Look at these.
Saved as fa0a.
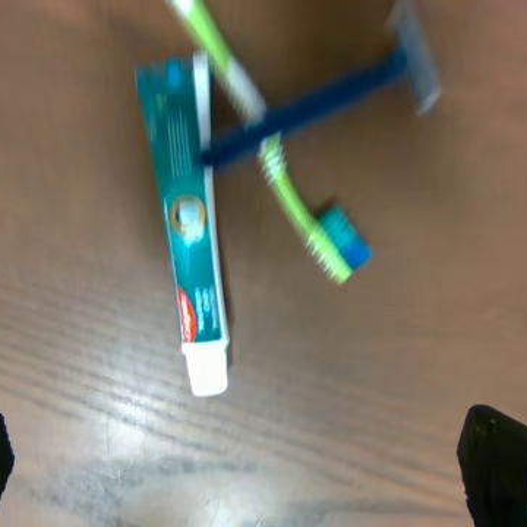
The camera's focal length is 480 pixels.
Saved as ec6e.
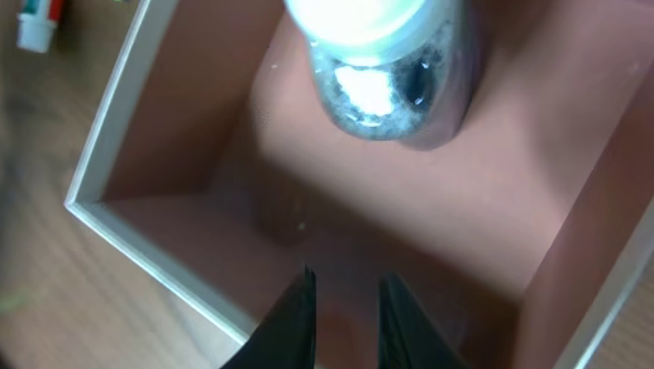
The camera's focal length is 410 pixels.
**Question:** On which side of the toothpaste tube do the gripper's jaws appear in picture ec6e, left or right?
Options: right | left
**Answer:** right

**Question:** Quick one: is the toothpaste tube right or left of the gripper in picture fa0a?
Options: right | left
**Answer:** left

